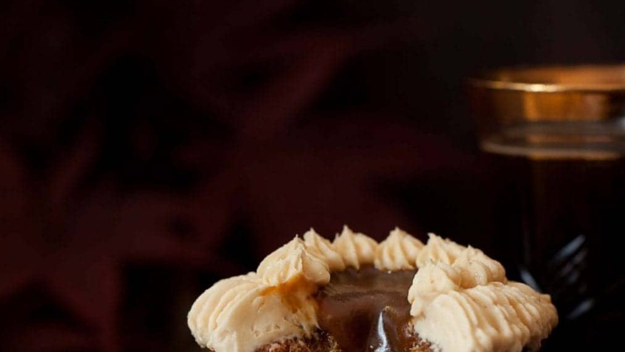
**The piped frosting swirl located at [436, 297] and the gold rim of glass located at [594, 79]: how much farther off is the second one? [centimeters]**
The gold rim of glass located at [594, 79] is 8.5 cm farther back.

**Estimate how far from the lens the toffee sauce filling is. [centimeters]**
39.1 cm from the camera.

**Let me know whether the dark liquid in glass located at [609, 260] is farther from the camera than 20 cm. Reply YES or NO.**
YES

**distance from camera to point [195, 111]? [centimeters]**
The camera is 50.5 cm from point [195, 111].

